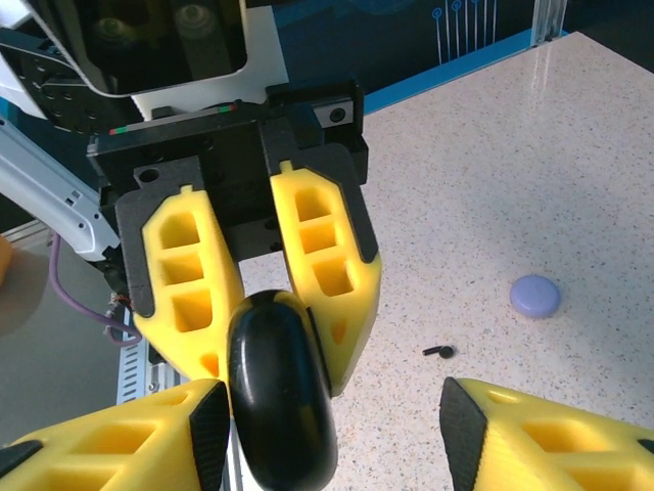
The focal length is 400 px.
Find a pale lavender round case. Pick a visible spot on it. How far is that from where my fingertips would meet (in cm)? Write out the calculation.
Where the fingertips would meet: pixel (334, 398), depth ≈ 9.3 cm
Pale lavender round case: pixel (536, 295), depth ≈ 42.4 cm
Ahead = object depth - fingertip depth = 42.4 - 9.3 = 33.1 cm
Right of the fingertips ≈ 22.1 cm
Down from the fingertips ≈ 1.4 cm
Straight-line distance = sqrt(ahead^2 + right^2 + down^2) = sqrt(33.1^2 + 22.1^2 + 1.4^2) = 39.8 cm
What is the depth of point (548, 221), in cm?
49.6
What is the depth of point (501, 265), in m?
0.477
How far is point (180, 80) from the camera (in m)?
0.107
